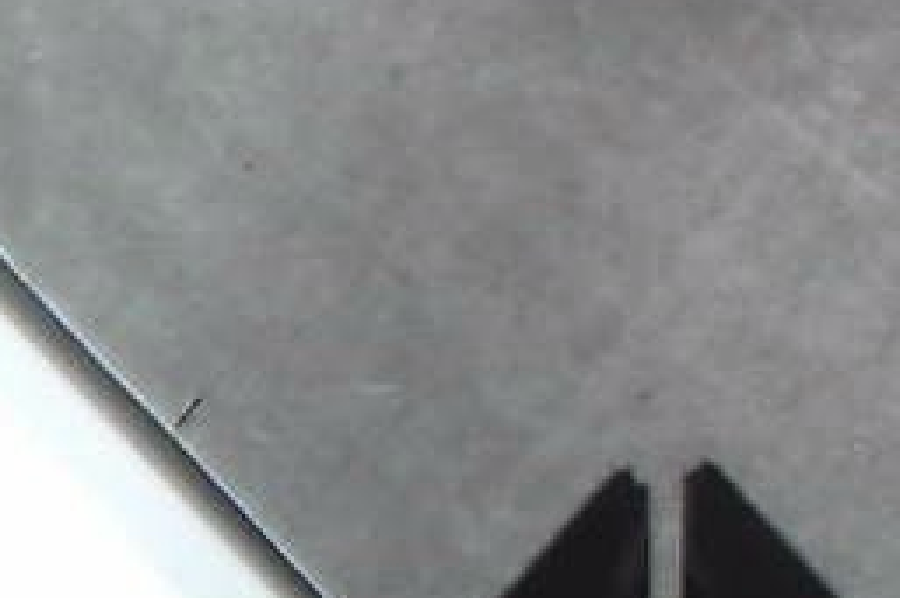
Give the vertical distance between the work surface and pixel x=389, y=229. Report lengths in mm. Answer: about 0mm
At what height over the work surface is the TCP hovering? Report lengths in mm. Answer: about 193mm
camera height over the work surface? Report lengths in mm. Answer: about 312mm
